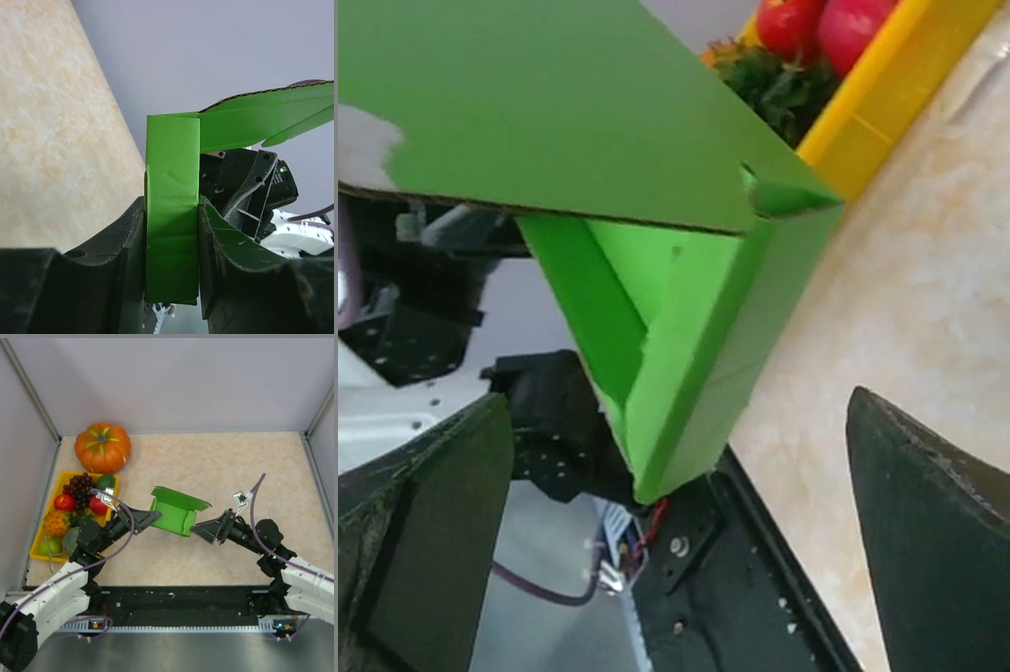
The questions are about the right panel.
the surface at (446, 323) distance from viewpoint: 38.3 cm
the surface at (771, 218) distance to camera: 12.1 cm
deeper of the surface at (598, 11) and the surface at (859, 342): the surface at (859, 342)
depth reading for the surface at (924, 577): 10.1 cm
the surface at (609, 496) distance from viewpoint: 52.7 cm
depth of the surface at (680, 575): 48.4 cm
